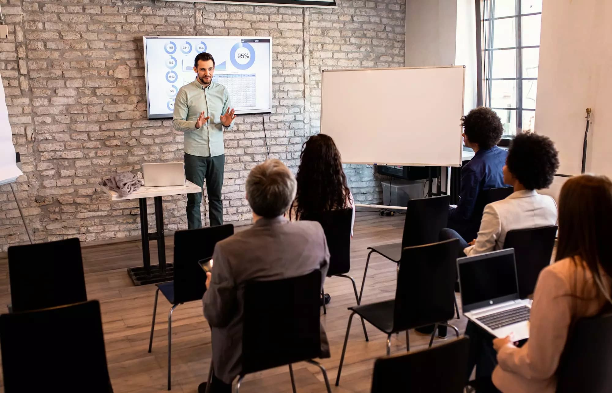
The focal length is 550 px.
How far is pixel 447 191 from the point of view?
6195 millimetres

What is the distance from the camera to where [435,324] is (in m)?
2.56

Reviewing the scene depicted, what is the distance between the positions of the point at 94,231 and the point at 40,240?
50cm

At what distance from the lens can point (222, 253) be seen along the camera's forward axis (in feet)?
6.23

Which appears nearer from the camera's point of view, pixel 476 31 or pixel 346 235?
pixel 346 235

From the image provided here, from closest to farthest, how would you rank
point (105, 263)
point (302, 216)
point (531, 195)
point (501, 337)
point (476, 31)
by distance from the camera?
point (501, 337) < point (531, 195) < point (302, 216) < point (105, 263) < point (476, 31)

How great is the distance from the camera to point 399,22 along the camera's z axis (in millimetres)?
6832

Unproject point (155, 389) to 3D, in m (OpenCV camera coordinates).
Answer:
(-0.77, 0.99, 2.80)

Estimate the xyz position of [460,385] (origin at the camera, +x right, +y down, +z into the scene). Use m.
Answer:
(0.43, 0.53, 1.55)

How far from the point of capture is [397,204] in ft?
22.0

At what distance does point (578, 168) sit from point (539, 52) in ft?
3.74

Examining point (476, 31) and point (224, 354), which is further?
point (476, 31)

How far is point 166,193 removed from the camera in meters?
4.08

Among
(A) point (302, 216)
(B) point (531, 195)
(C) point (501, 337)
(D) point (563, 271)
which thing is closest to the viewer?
(D) point (563, 271)

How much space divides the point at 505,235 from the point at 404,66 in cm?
452

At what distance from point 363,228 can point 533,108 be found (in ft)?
7.05

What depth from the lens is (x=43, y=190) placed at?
5.26m

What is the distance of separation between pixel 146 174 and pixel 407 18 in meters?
4.18

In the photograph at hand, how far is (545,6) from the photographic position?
4.97 metres

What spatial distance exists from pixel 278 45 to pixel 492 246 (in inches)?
168

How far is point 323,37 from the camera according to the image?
21.0 feet

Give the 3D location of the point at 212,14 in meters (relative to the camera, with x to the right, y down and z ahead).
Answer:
(-0.98, -1.91, 5.75)

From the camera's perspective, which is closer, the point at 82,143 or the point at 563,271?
the point at 563,271
